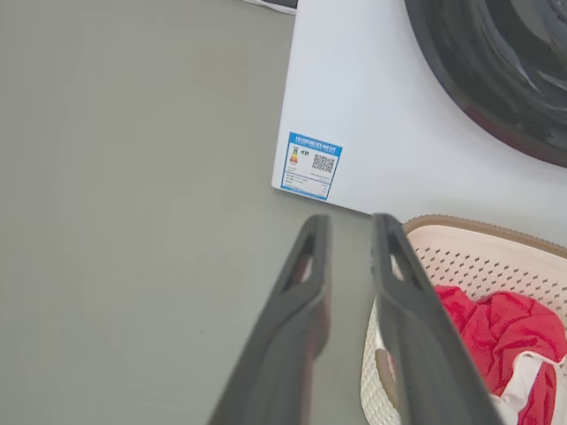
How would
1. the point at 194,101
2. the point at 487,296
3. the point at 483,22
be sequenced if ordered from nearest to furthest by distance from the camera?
1. the point at 483,22
2. the point at 487,296
3. the point at 194,101

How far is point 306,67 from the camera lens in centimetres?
49.0

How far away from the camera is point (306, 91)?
1.691ft

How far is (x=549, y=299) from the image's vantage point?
1.731 feet

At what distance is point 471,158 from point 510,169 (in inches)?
1.99

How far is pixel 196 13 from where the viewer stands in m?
0.900

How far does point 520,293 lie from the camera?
1.754 feet

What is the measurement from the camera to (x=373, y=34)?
43.9cm

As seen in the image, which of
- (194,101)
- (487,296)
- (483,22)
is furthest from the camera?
(194,101)

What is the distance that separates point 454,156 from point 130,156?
1.478 feet

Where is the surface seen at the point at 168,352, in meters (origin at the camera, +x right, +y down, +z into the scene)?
(-0.123, 0.152, 0.502)

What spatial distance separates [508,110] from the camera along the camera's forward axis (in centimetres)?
42.7

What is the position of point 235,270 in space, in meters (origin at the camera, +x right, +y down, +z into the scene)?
(-0.060, 0.073, 0.573)

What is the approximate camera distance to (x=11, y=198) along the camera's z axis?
23.12 inches

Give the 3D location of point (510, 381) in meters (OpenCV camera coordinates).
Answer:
(0.245, 0.186, 0.442)

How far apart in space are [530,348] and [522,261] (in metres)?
0.114

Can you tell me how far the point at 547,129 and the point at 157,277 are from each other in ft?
1.577

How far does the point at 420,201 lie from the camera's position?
1.931 ft

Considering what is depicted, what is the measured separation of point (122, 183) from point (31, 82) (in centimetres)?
24.2

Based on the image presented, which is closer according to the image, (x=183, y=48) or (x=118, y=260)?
(x=118, y=260)

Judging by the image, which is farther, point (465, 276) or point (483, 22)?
point (465, 276)

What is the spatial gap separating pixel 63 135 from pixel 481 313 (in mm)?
618
